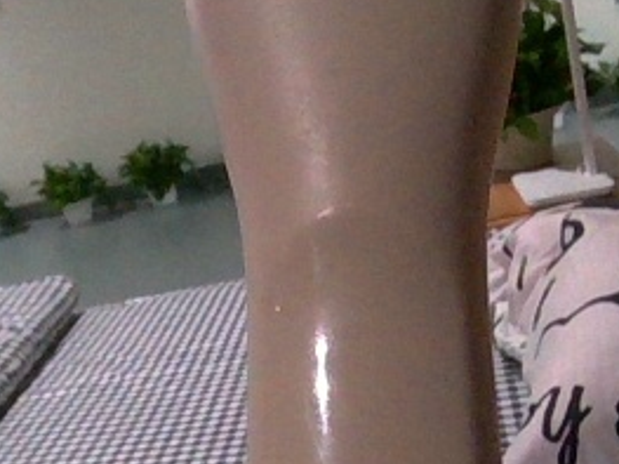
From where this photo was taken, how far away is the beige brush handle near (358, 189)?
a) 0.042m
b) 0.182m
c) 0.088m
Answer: c) 0.088m
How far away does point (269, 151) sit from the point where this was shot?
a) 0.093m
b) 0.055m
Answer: a) 0.093m
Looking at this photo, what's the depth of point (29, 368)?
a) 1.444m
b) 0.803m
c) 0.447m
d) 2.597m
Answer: a) 1.444m
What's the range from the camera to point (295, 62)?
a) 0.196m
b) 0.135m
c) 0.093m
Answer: c) 0.093m
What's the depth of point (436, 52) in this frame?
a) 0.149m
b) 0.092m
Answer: b) 0.092m
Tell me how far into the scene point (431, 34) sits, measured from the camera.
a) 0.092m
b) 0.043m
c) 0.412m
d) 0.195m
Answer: a) 0.092m
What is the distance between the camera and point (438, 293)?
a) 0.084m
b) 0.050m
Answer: a) 0.084m
